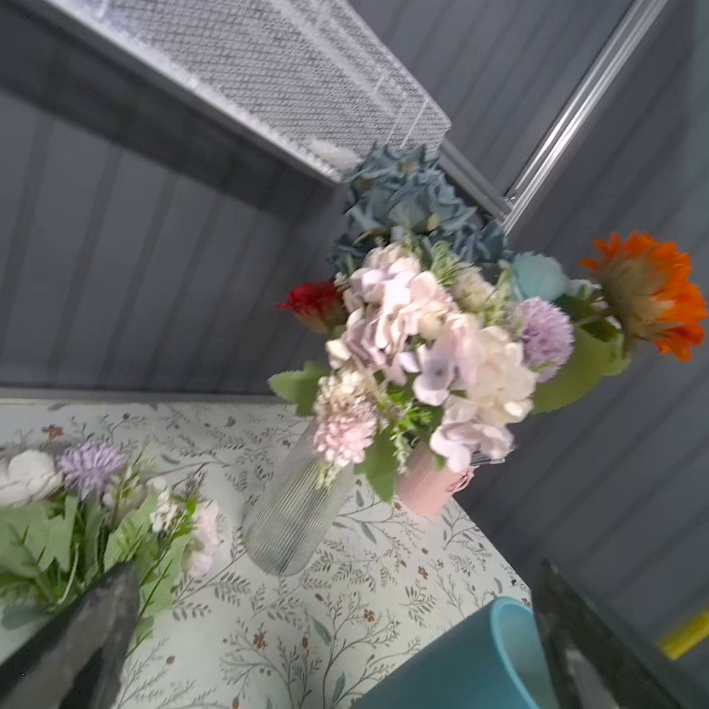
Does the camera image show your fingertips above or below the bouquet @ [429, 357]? Below
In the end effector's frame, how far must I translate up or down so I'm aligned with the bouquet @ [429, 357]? 2.4 cm down
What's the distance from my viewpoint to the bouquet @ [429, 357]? 24.4 cm
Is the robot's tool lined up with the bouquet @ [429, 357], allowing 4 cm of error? No
